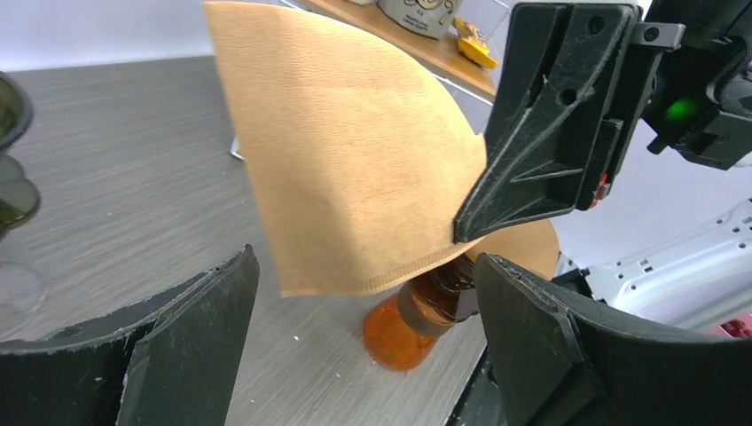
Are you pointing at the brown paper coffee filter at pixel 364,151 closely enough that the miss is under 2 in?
Yes.

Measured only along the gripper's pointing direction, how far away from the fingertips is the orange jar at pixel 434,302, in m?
Close to 0.093 m.

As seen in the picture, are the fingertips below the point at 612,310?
No.

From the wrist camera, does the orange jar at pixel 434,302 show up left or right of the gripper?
Going by the photo, right.

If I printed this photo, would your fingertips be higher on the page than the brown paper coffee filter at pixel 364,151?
No.

